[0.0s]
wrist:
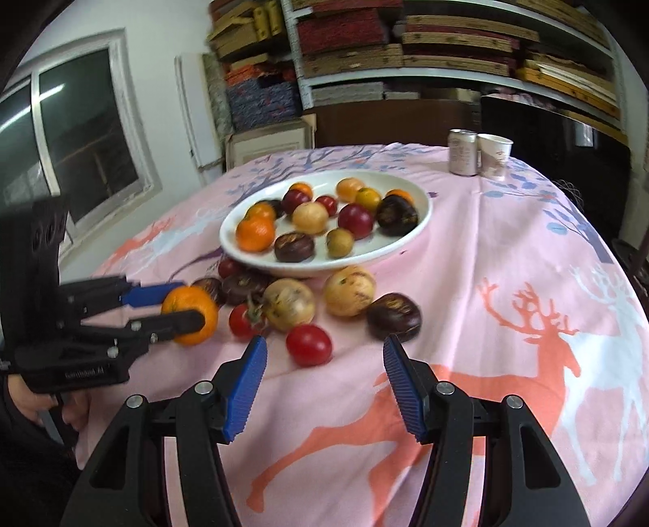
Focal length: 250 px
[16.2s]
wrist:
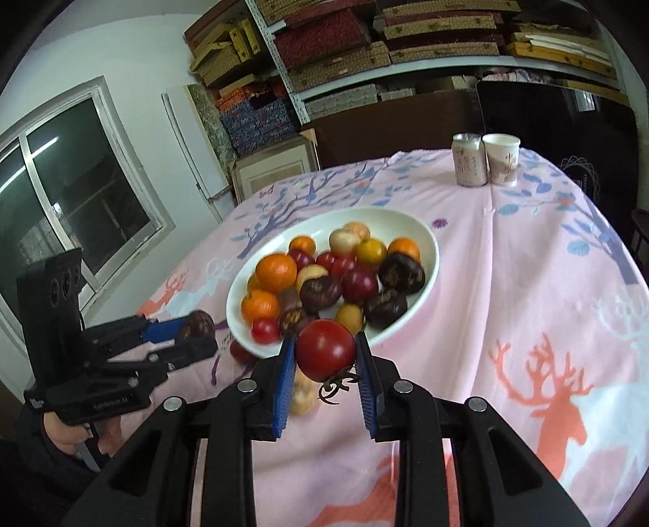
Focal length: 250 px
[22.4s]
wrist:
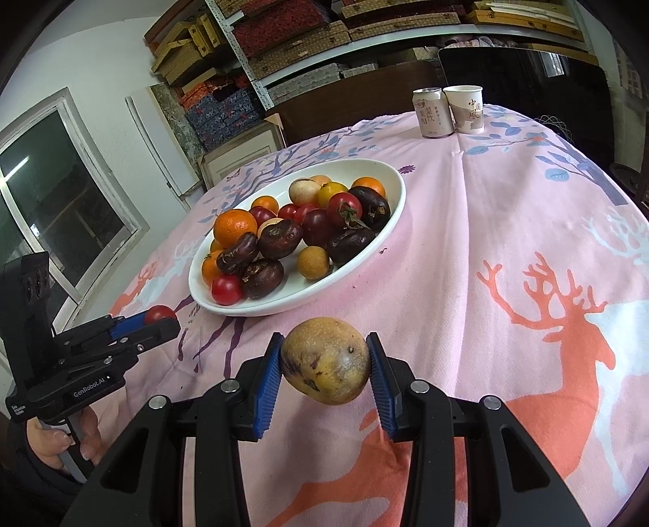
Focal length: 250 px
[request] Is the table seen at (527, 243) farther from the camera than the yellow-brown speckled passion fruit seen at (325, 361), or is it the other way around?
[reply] the table
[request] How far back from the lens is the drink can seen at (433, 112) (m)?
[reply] 0.329 m
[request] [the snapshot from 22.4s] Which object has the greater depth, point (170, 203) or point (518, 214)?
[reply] point (170, 203)
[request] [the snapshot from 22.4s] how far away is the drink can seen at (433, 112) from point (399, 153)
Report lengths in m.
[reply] 0.106 m
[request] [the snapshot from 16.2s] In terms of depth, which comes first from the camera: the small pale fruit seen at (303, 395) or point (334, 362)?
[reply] point (334, 362)
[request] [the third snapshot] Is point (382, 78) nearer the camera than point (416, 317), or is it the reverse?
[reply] point (416, 317)
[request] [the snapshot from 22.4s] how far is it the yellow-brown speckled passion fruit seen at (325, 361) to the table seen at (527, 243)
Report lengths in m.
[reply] 0.177 m
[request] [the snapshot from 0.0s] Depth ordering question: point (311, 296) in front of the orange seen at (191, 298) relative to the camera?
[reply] no
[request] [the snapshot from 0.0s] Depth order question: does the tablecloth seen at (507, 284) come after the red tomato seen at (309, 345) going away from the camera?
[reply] yes
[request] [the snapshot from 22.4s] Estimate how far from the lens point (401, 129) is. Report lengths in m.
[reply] 0.441 m
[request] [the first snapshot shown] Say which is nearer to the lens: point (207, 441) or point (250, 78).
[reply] point (207, 441)
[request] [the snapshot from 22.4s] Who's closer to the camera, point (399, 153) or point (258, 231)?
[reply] point (258, 231)
